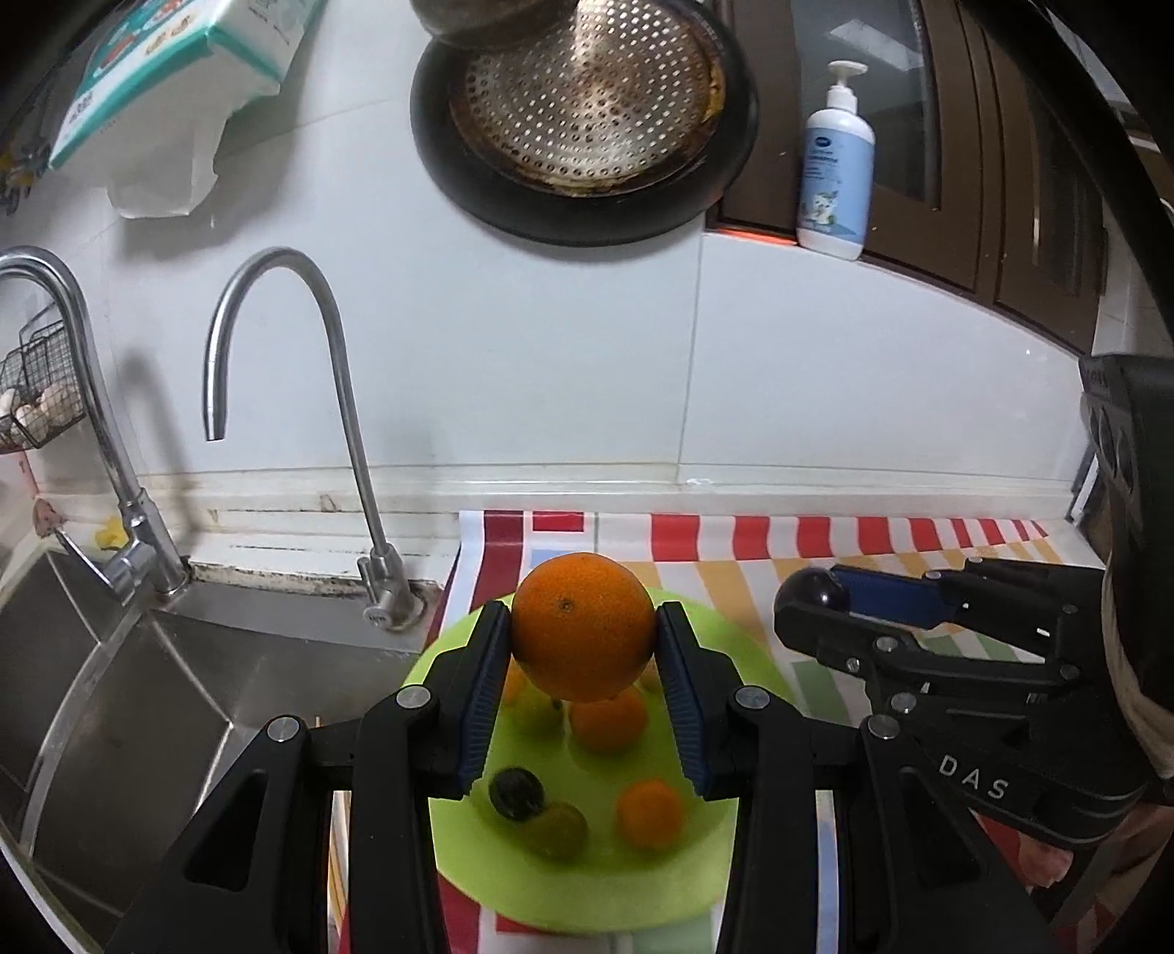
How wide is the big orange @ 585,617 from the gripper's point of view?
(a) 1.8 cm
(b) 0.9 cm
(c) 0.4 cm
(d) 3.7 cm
(d)
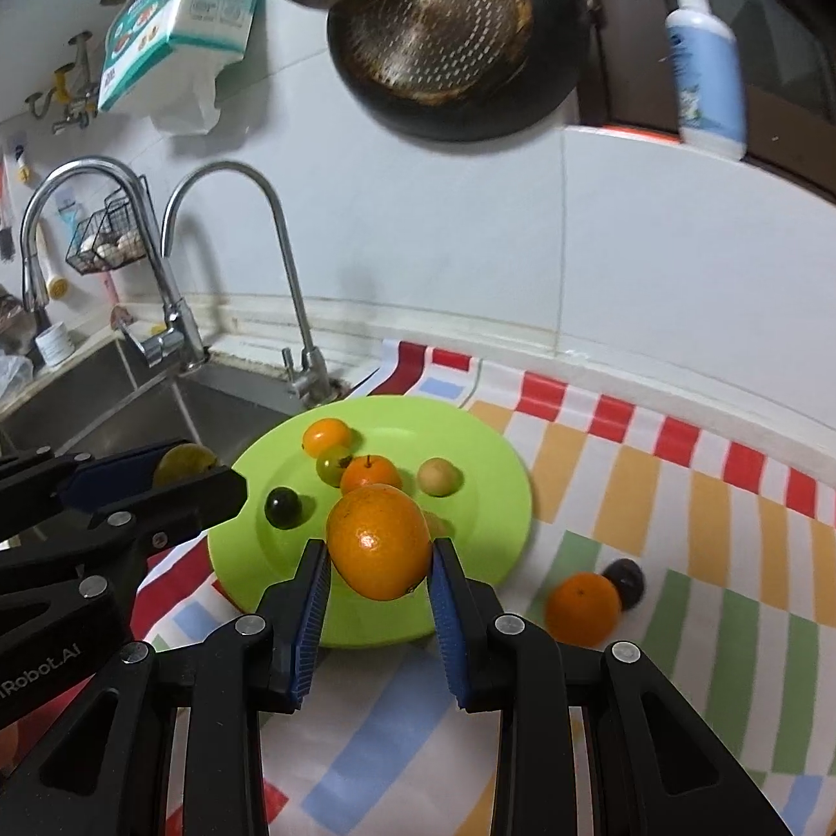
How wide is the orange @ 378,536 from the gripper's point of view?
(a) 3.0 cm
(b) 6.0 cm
(a)
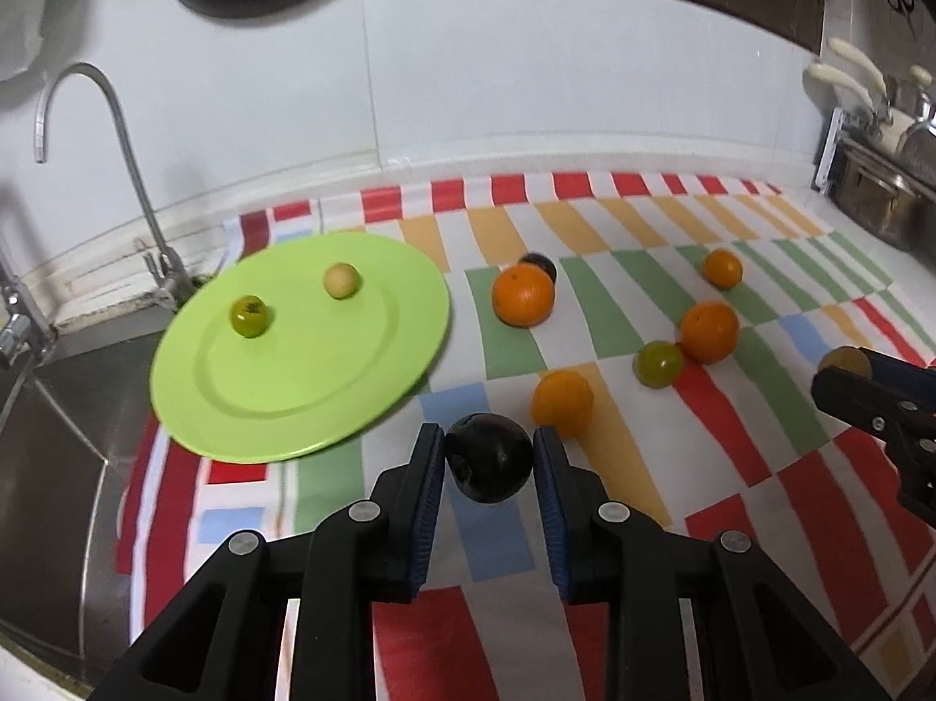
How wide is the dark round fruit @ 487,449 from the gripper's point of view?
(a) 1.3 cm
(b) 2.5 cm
(b)
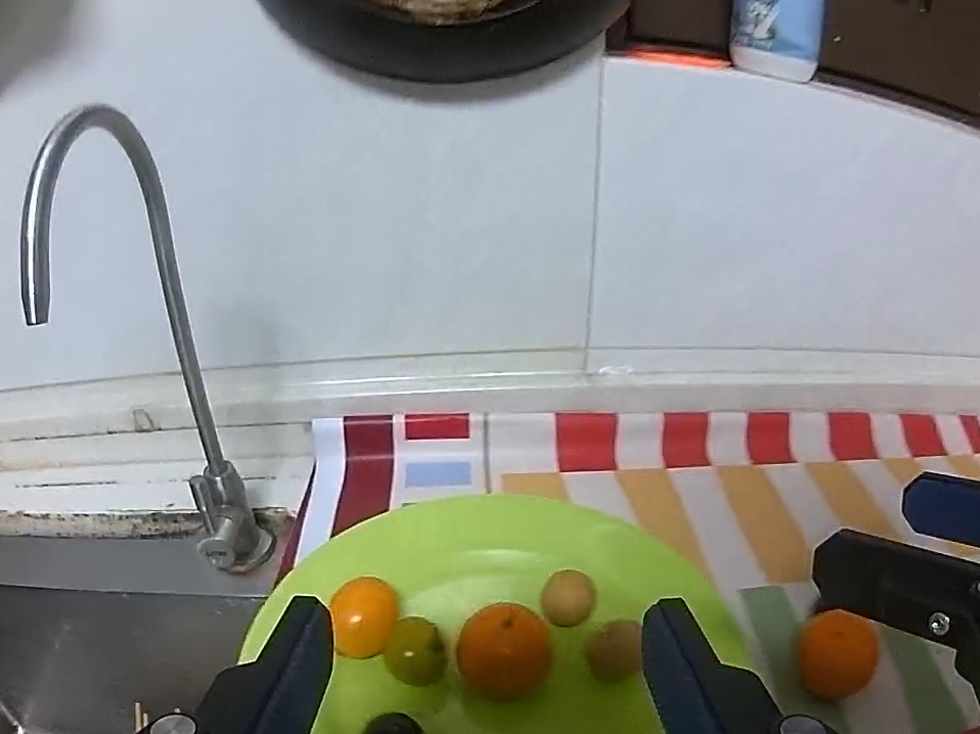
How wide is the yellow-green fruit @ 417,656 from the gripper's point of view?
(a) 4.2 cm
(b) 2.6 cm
(b)
